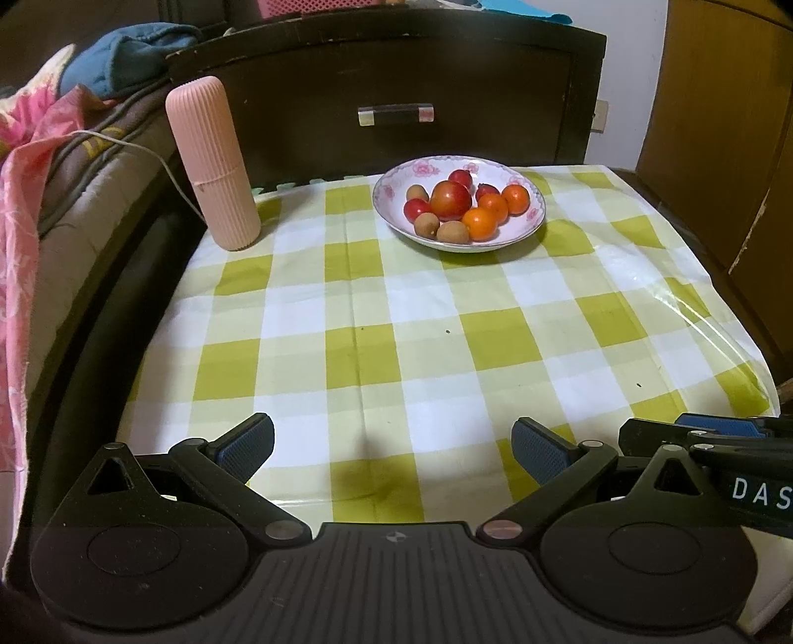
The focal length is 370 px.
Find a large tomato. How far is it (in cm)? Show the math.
Location: (450, 200)
Edge pixels: (429, 200), (471, 200)
Apparent size = 471 - 429 = 42 px
True size: about 4.2 cm
Distance = focal length * true size / apparent size = 370 * 4.2 / 42 = 37.0 cm
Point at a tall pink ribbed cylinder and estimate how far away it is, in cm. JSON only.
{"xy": [212, 163], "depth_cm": 28.9}
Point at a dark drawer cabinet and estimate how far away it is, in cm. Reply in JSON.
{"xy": [396, 88], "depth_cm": 37.4}
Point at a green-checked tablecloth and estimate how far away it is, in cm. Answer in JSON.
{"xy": [396, 347], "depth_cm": 29.2}
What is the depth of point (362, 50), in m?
0.332
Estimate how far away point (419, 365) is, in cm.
28.0
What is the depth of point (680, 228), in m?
0.709
